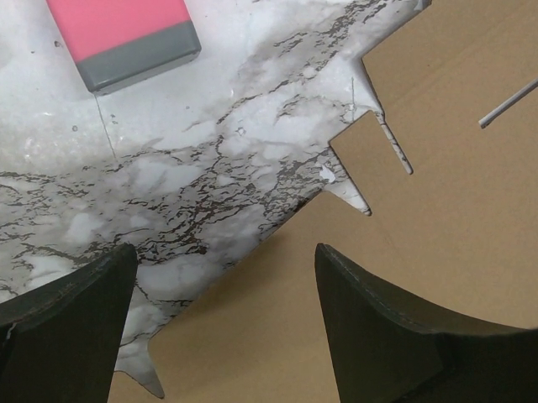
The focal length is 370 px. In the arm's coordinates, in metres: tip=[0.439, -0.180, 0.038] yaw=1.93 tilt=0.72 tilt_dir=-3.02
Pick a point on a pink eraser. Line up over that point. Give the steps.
Pink eraser: at (130, 38)
Where the gripper would land: (217, 239)
Error right in the image: about -0.033 m
Error up in the image: about 0.078 m
Image right, in the arm's axes = (cos(yaw), sin(yaw)) = (cos(1.93), sin(1.93)) = (-0.352, 0.936)
Image up, in the arm's axes = (-sin(yaw), cos(yaw)) = (-0.936, -0.352)
Move = error right * image right + error up * image up = -0.033 * (-0.352, 0.936) + 0.078 * (-0.936, -0.352) = (-0.061, -0.058) m
Goal = tip + move = (0.439, -0.180) + (-0.061, -0.058) = (0.378, -0.238) m
Distance to move = sqrt((-0.061)^2 + (-0.058)^2) = 0.084 m
Lined up to begin with (within 0.02 m)? 0.084 >= 0.02, so no
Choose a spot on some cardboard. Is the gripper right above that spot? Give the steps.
Cardboard: at (475, 234)
Where the gripper would land: (217, 239)
Error right in the image: about 0.142 m
Error up in the image: about -0.006 m
Image right, in the arm's axes = (cos(yaw), sin(yaw)) = (cos(1.93), sin(1.93)) = (-0.352, 0.936)
Image up, in the arm's axes = (-sin(yaw), cos(yaw)) = (-0.936, -0.352)
Move = error right * image right + error up * image up = 0.142 * (-0.352, 0.936) + (-0.006) * (-0.936, -0.352) = (-0.044, 0.135) m
Goal = tip + move = (0.439, -0.180) + (-0.044, 0.135) = (0.395, -0.045) m
Distance to move = sqrt((-0.044)^2 + 0.135^2) = 0.142 m
Lined up (within 0.02 m)? 0.142 >= 0.02, so no
